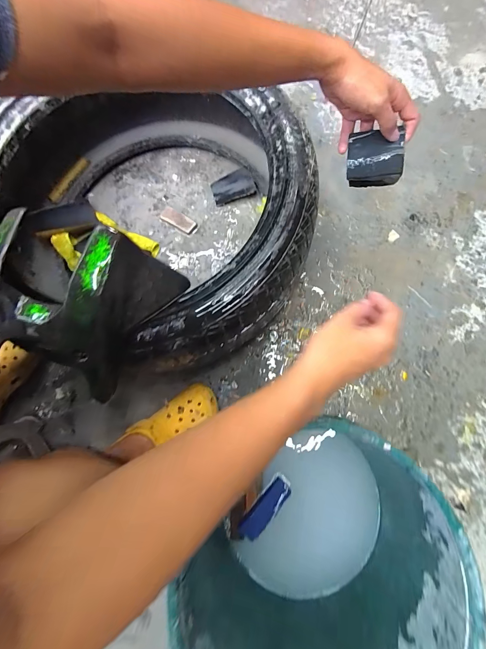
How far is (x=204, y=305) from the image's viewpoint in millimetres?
465

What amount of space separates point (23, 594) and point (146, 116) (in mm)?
916

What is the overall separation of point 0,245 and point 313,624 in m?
0.691

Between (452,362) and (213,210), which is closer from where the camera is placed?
(452,362)

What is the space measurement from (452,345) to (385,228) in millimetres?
316

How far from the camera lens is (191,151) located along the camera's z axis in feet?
2.588

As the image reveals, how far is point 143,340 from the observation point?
46.1 cm

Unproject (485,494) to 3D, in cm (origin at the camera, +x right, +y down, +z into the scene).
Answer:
(48.2, 32.5, 60.3)

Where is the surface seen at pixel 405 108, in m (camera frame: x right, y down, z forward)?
(0.195, -0.262, 0.319)

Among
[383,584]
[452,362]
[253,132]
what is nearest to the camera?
[383,584]

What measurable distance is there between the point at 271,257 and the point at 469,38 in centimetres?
106.5

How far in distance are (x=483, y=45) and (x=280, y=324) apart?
1.069 m

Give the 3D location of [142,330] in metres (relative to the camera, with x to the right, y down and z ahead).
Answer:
(-0.145, 0.001, 0.455)

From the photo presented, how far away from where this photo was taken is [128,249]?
1.392ft

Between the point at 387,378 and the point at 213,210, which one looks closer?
the point at 387,378

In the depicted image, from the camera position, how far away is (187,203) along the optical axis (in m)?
0.773

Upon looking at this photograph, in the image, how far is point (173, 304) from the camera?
0.473 meters

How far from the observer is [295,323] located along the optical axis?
0.690m

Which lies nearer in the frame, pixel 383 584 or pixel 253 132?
pixel 383 584

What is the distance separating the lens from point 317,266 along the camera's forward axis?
0.707 meters

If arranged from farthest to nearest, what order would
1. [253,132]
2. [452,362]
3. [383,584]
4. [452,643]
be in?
[253,132] → [452,362] → [383,584] → [452,643]

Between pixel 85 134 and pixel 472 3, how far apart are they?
1279 millimetres

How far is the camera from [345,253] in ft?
2.326
